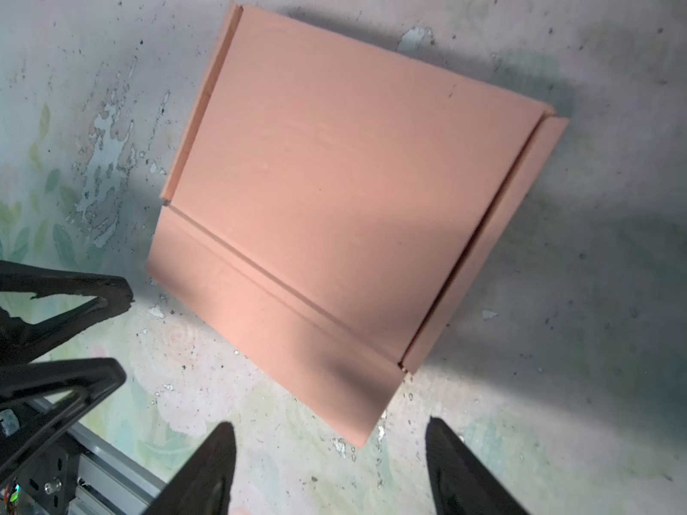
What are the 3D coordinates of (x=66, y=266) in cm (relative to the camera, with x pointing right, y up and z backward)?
(-25.4, -0.8, -25.1)

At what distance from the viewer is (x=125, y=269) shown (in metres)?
0.227

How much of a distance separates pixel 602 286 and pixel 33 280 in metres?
0.262

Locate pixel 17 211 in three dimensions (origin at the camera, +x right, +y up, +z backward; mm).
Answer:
(-328, 44, -275)

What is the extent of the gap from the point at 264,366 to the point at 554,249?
0.144 metres

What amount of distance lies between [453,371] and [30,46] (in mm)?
442

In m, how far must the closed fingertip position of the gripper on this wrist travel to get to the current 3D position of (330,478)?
0.106

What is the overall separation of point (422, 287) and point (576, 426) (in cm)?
9.8

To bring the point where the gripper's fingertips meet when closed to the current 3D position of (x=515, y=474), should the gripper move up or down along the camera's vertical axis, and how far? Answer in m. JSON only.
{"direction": "down", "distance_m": 0.045}

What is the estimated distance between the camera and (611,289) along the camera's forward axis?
132mm

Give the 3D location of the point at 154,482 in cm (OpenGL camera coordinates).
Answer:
(-15.2, -16.9, -21.7)

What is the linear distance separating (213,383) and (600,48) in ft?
0.886

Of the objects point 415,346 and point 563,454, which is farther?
point 563,454

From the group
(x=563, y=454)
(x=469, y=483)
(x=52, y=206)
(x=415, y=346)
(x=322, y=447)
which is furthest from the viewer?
(x=52, y=206)

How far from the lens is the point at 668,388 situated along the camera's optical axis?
0.415 ft

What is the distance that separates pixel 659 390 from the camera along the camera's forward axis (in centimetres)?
12.7

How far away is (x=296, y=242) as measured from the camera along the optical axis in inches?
5.16

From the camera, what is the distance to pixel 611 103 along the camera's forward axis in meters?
0.134

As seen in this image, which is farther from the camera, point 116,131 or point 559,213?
point 116,131

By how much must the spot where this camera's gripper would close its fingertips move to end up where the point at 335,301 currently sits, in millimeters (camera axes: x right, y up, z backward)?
(3, 36, -33)

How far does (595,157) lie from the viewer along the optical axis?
0.135 meters

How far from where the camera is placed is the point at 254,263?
5.41 inches

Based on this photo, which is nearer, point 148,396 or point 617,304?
point 617,304

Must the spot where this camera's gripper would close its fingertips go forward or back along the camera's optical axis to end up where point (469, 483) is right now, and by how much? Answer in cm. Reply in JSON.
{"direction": "back", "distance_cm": 2.5}

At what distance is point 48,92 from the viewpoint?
0.258m

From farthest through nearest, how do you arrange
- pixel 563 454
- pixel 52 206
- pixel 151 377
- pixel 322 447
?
1. pixel 52 206
2. pixel 151 377
3. pixel 322 447
4. pixel 563 454

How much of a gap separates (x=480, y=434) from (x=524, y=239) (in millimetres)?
92
